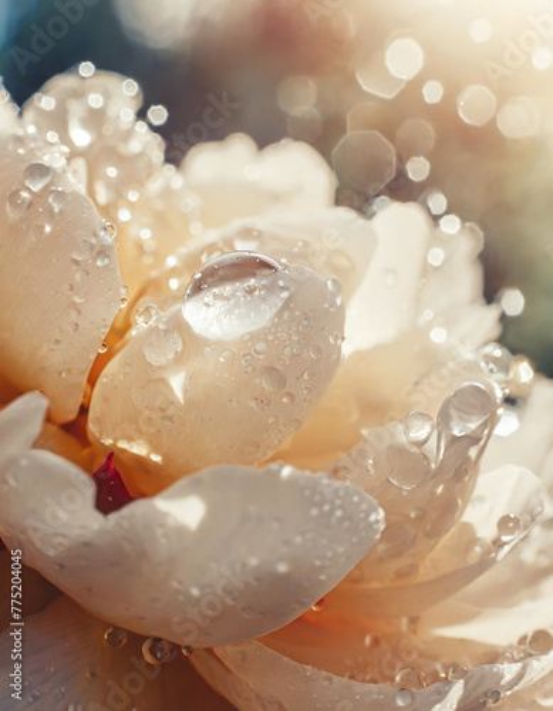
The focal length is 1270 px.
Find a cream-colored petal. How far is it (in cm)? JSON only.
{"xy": [219, 371], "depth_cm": 9.2}
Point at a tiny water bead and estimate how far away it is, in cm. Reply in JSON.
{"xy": [235, 295], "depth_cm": 9.4}
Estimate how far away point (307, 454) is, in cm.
10.8
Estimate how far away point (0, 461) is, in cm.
8.1
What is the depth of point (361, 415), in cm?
11.0
